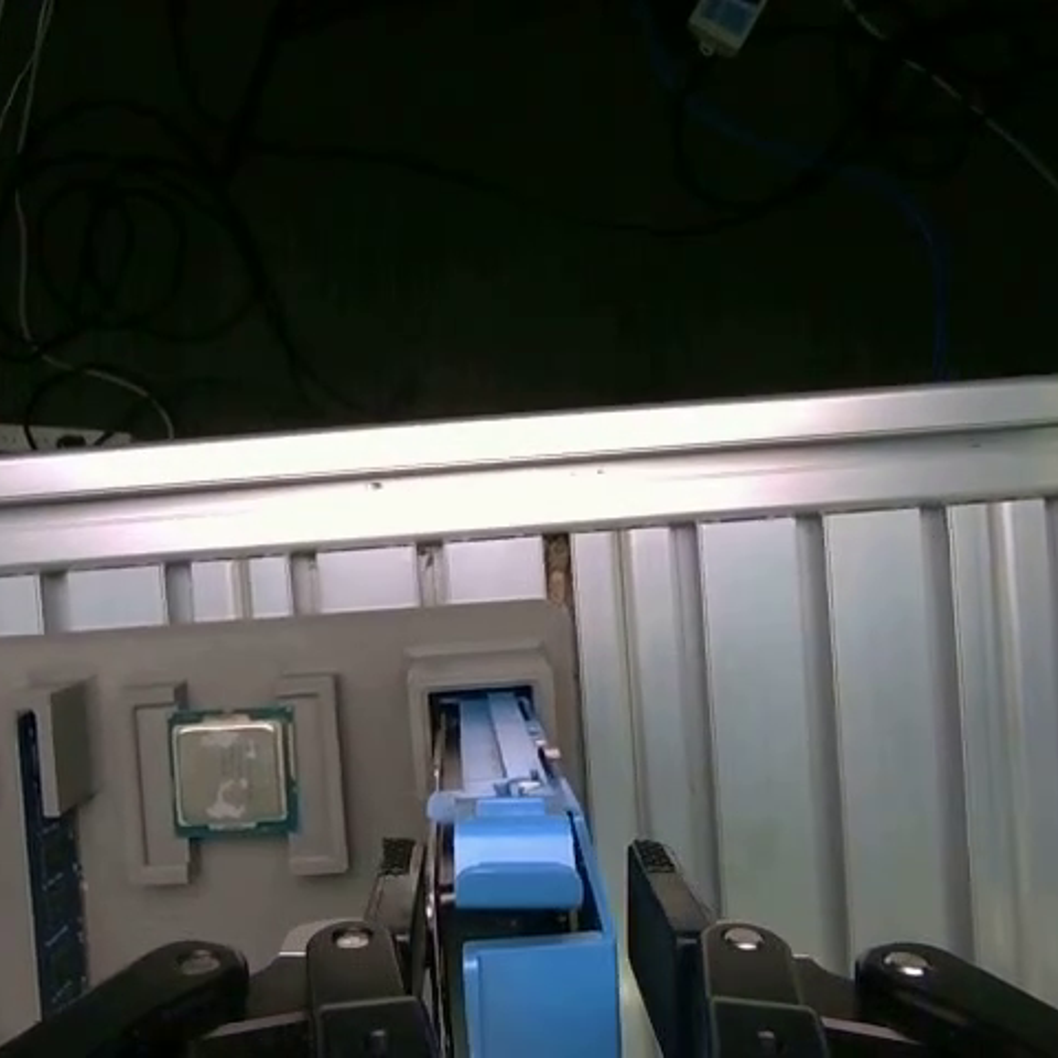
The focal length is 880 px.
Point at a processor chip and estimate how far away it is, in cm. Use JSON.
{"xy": [230, 772], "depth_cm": 25.3}
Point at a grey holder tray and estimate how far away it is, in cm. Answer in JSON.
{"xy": [102, 684], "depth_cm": 26.3}
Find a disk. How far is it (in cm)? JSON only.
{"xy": [510, 772], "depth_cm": 16.1}
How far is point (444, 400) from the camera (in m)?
1.10
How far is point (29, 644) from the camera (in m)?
0.27
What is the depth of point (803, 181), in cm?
109.8
